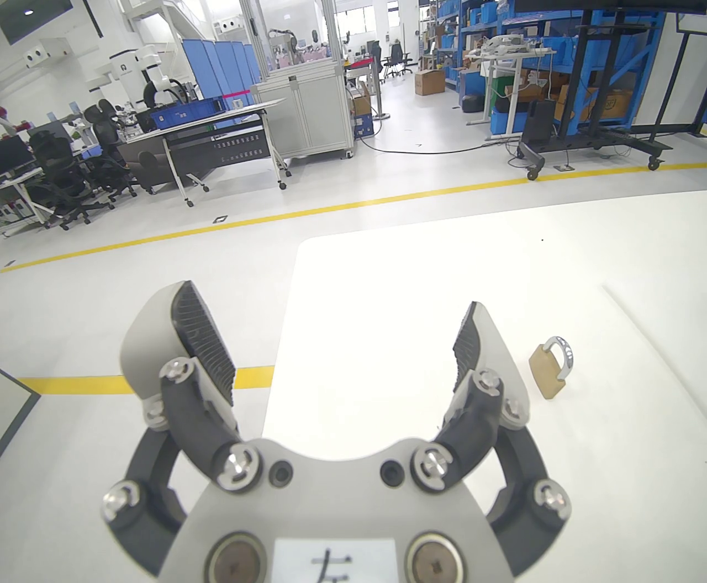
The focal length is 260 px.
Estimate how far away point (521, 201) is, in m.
1.760
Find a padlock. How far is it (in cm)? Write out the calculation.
Location: (545, 374)
Opposite edges: (542, 344), (563, 386)
Apparent size = √((563 - 542)² + (386 - 344)²) = 47 px
Physical size ≈ 4.3 cm
Distance = focal length × physical size / apparent size = 260 × 4.3 / 47 = 23.8 cm
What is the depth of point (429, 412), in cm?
26.9
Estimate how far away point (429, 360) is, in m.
0.307
